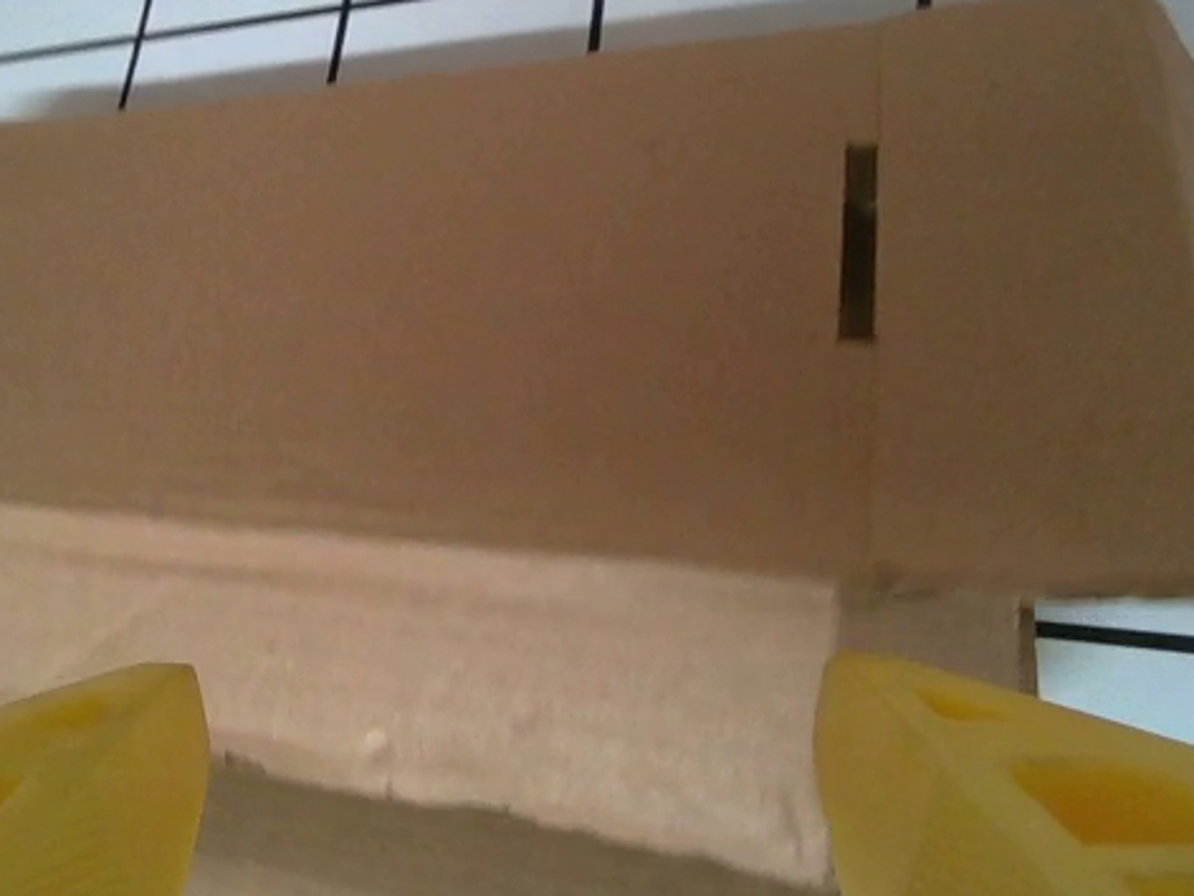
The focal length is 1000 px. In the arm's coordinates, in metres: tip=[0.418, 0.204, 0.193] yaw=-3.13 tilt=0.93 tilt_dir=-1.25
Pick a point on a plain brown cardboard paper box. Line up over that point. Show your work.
Plain brown cardboard paper box: pixel (428, 408)
Where the gripper would land: (786, 742)
Offset right in the picture ≈ -0.052 m
Offset up in the picture ≈ 0.066 m
Picture right, in the arm's axes = (cos(yaw), sin(yaw)) = (cos(-3.13), sin(-3.13)) = (-1.000, -0.012)
Picture up, in the arm's axes = (-sin(yaw), cos(yaw)) = (0.012, -1.000)
Move = offset right * picture right + offset up * picture up = -0.052 * (-1.000, -0.012) + 0.066 * (0.012, -1.000) = (0.053, -0.065) m
New position = tip + move = (0.418, 0.204) + (0.053, -0.065) = (0.471, 0.139) m
Length of the move = sqrt(0.053^2 + (-0.065)^2) = 0.084 m
Lined up before the move (within 0.02 m)? 0.084 >= 0.02, so no
